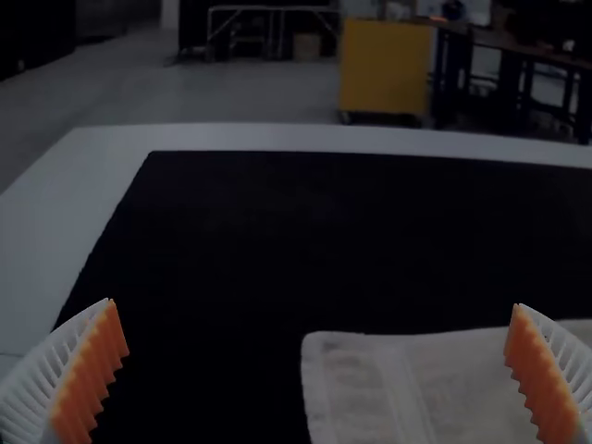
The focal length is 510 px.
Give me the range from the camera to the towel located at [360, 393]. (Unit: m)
0.380
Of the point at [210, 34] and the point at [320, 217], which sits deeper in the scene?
point at [210, 34]
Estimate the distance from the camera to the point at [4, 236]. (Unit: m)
0.578
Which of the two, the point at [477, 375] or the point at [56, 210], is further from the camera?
point at [56, 210]
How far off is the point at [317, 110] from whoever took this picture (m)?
4.402
